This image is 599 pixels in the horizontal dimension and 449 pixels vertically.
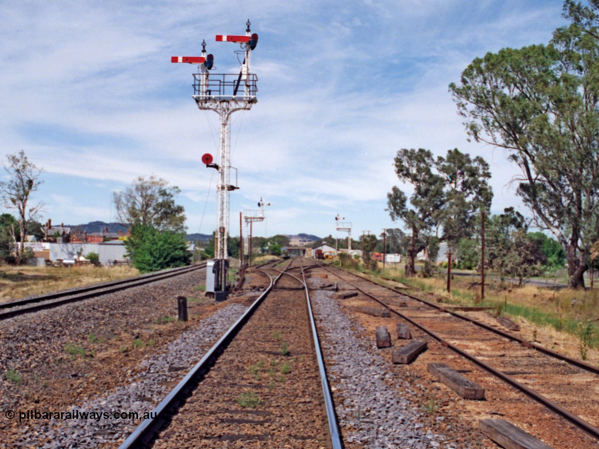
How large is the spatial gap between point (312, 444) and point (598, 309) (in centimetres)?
1554

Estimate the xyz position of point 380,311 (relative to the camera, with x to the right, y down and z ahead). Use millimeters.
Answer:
(2392, 2576, 14990)

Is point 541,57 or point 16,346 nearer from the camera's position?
point 16,346

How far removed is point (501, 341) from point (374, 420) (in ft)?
20.7

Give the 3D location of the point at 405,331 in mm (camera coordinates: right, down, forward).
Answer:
(2375, 2385, 11333)

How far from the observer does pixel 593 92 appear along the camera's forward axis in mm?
27443

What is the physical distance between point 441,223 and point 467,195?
4313 millimetres

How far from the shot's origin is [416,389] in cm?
715

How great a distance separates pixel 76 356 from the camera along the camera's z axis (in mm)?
9469

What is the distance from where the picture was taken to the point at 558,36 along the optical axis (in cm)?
3033

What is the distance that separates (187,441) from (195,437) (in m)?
0.15

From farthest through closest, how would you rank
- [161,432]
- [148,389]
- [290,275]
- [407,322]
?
[290,275], [407,322], [148,389], [161,432]

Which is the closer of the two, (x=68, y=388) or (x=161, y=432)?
(x=161, y=432)

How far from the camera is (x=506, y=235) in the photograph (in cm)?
3568

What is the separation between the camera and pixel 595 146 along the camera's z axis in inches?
1089

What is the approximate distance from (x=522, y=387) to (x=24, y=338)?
9.05 m

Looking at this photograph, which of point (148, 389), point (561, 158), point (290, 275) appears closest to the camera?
point (148, 389)

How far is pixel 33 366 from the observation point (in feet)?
28.1

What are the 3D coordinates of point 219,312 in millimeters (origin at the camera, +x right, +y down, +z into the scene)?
(-2397, 2639, 15406)

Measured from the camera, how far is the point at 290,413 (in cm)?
608

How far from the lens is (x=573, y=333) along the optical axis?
12299 millimetres

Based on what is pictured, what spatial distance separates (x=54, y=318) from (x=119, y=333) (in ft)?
5.36

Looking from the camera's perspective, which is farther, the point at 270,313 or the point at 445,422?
the point at 270,313
